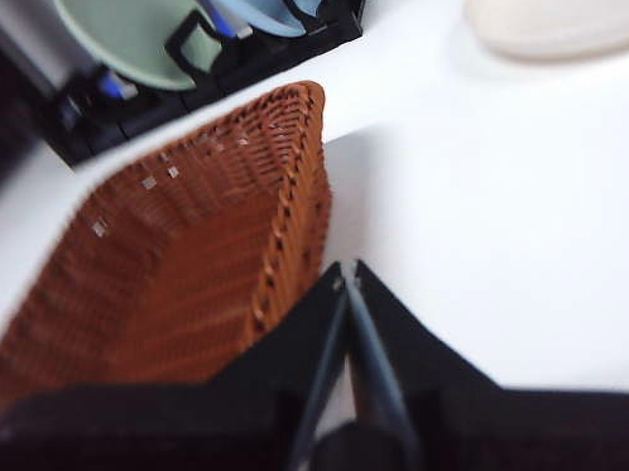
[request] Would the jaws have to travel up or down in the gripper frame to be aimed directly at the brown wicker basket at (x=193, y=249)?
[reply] down
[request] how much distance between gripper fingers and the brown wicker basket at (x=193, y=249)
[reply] 0.292 m
